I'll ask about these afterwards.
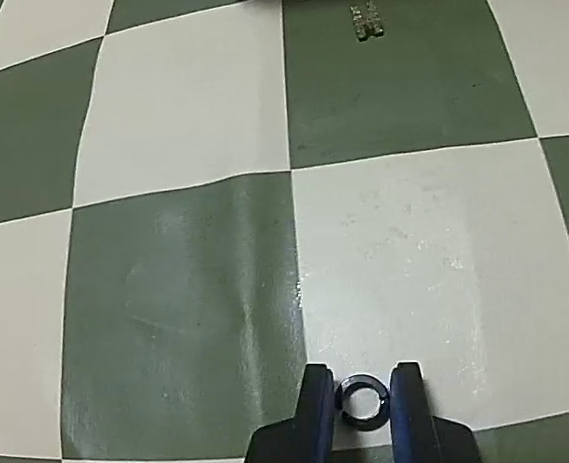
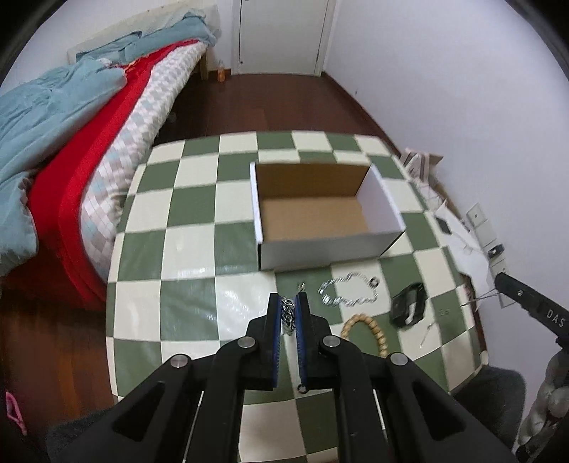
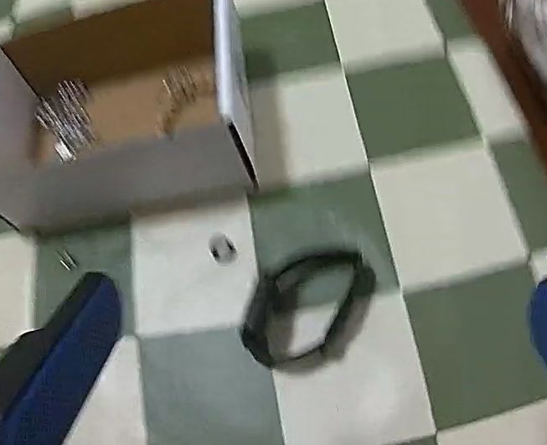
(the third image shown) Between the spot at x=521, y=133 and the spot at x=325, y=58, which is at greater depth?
The spot at x=325, y=58 is the more distant one.
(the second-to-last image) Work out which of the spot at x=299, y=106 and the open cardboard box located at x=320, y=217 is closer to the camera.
The open cardboard box located at x=320, y=217 is in front.
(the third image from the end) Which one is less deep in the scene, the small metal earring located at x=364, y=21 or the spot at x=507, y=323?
That's the spot at x=507, y=323.
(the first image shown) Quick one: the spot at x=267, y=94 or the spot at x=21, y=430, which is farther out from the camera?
The spot at x=267, y=94 is more distant.
